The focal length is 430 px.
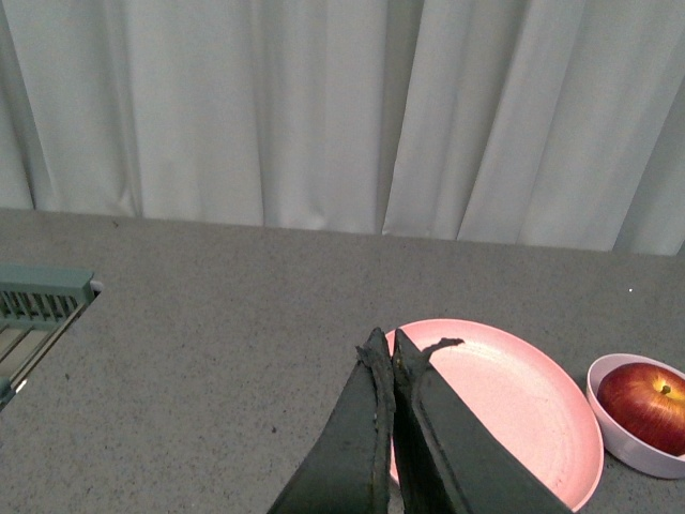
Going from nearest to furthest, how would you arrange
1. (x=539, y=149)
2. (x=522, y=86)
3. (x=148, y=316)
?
(x=148, y=316), (x=522, y=86), (x=539, y=149)

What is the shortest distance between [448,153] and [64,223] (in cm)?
62.9

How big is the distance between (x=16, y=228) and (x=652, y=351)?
93.3 cm

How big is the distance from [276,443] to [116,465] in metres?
0.137

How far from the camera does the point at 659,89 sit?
0.576 metres

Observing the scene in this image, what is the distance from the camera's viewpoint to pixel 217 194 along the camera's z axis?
70.0 cm

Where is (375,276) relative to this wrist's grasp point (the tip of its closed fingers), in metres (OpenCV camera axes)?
(0.038, 0.001, 0.514)

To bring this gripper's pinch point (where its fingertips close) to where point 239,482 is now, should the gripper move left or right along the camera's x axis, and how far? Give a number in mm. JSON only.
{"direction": "left", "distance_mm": 96}

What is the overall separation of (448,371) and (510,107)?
369 mm

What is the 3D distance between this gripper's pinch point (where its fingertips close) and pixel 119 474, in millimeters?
360

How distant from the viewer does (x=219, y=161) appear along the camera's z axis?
66.7 cm

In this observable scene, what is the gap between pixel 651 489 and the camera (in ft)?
1.223

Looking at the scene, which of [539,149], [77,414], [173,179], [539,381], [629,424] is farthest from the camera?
[173,179]

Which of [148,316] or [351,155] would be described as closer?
[148,316]

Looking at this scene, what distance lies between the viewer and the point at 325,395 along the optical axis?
43.4cm

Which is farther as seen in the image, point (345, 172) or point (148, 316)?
point (345, 172)

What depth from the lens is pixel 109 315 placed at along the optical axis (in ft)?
1.719

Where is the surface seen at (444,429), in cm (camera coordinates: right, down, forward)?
(1.7, 2.7, 6.8)

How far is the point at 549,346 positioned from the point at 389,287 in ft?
0.701

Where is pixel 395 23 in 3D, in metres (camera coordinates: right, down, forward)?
(0.071, -0.318, 0.561)

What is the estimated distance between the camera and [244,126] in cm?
63.5

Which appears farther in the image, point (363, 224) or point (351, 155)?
point (363, 224)

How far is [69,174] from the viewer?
2.262ft

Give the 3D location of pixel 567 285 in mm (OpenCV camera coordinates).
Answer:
(335, 32, 630)

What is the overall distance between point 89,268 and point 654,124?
2.726 feet

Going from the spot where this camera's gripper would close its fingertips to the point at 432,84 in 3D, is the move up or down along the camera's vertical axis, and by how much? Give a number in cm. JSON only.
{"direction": "up", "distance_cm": 26.1}

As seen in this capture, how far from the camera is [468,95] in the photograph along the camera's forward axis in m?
0.598
